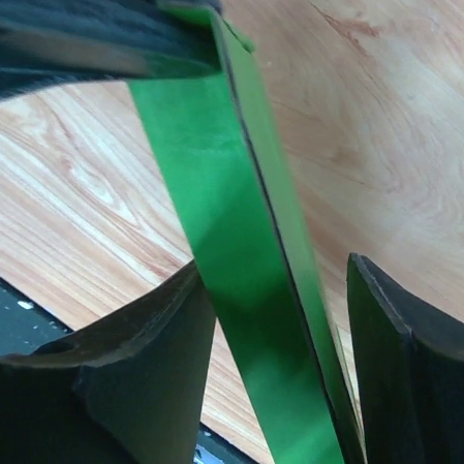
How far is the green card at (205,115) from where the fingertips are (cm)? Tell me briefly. The straight-line distance between the gripper tips and the green card at (205,115) is 7.1 cm.
